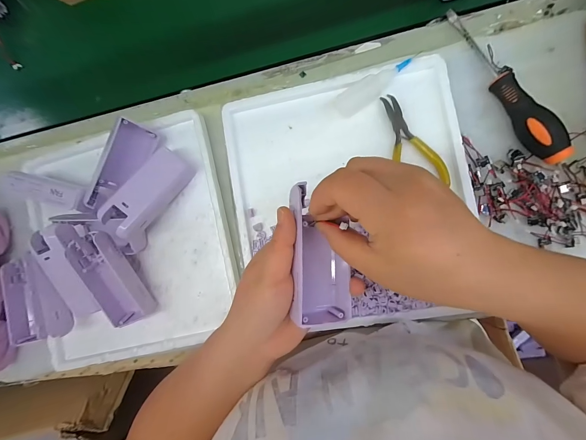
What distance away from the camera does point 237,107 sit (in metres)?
0.32

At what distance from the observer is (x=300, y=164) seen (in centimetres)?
30.8

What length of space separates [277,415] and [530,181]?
331mm

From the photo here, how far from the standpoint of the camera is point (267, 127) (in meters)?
0.32

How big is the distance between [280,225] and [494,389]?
0.18 m

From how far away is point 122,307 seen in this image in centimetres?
31.4

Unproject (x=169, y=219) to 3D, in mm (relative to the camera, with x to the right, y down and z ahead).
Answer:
(-154, -1, 328)

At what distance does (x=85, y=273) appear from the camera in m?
0.29

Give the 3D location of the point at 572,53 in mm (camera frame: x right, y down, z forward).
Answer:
(303, -181, 290)

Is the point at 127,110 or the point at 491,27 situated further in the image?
the point at 127,110

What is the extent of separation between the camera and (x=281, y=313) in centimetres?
20.4

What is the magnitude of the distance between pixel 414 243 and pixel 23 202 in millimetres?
459

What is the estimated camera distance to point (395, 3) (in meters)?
0.51

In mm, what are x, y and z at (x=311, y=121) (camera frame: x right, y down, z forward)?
(21, -115, 307)

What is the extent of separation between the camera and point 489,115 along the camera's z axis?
11.63 inches

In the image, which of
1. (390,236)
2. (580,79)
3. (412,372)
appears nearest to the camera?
(390,236)

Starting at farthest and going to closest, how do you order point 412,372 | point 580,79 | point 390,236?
point 580,79
point 412,372
point 390,236

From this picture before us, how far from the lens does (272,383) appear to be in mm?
216

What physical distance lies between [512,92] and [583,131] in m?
0.09

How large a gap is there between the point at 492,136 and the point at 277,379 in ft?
1.09

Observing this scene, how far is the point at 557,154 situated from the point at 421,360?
251 millimetres

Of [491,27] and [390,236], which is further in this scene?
[491,27]

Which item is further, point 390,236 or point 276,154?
point 276,154
